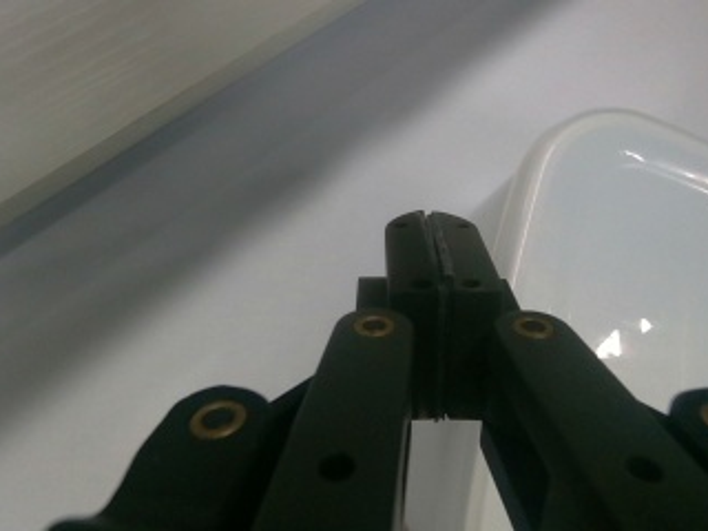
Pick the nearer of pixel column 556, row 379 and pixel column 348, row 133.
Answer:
pixel column 556, row 379
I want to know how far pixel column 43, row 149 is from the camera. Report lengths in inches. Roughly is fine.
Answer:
5
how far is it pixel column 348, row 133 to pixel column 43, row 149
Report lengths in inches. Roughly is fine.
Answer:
3
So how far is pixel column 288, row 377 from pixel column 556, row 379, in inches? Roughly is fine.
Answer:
4
